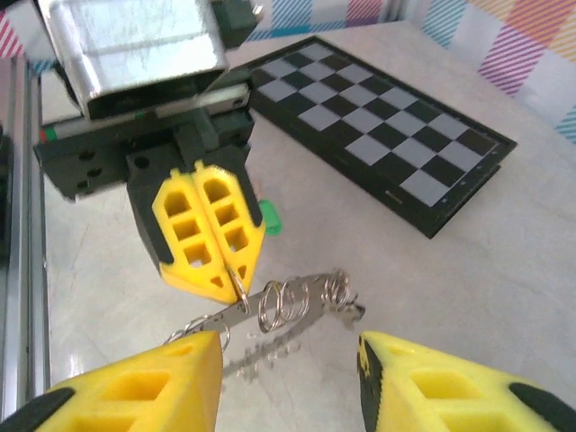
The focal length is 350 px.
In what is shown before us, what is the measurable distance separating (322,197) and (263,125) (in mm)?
151

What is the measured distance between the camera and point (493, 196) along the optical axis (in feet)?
1.443

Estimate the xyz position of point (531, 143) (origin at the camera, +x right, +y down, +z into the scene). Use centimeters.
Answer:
(36.1, -10.8, 51.1)

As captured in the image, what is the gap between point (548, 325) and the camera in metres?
0.338

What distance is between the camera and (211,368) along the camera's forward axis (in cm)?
8.3

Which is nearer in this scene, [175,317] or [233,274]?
[233,274]

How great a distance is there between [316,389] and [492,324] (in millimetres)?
183

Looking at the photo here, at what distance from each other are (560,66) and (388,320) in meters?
0.488

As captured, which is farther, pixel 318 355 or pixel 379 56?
pixel 379 56

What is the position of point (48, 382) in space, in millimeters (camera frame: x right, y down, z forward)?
(-191, 133, 283)

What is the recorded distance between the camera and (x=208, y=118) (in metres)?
0.163

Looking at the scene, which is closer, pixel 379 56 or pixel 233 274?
pixel 233 274

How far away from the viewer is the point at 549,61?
1.748ft

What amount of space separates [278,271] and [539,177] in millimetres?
378

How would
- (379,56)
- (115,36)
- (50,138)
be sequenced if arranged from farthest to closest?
(379,56) > (50,138) > (115,36)

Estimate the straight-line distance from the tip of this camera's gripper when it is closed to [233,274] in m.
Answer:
0.069

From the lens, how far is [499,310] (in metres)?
0.345

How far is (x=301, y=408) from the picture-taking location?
0.282m

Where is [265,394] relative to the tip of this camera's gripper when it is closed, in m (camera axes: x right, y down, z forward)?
(-0.017, 0.109, 0.193)

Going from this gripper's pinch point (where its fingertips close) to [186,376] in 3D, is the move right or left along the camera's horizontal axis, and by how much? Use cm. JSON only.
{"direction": "left", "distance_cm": 2.0}

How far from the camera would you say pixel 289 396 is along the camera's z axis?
28.6 centimetres

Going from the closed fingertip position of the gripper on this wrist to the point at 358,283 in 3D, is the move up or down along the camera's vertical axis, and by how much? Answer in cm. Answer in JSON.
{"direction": "down", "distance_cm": 3.1}

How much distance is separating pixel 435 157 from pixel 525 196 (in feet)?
0.445

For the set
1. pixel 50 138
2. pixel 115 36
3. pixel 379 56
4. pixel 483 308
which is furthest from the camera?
pixel 379 56

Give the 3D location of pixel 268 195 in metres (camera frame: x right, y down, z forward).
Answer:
(-0.018, -0.025, 0.419)

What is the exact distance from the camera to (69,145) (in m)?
0.136

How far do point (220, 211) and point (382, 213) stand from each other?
292 millimetres
